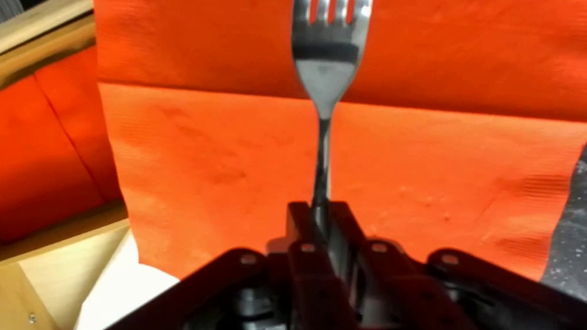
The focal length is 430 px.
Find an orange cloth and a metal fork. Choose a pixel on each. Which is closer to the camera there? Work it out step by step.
Orange cloth: pixel (24, 142), depth: about 38.8 cm
Metal fork: pixel (326, 42), depth: about 15.3 cm
Comparison: 15.3 < 38.8
Closer to the camera: metal fork
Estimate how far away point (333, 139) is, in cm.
21.5
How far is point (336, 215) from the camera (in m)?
0.16
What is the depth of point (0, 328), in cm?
40.8
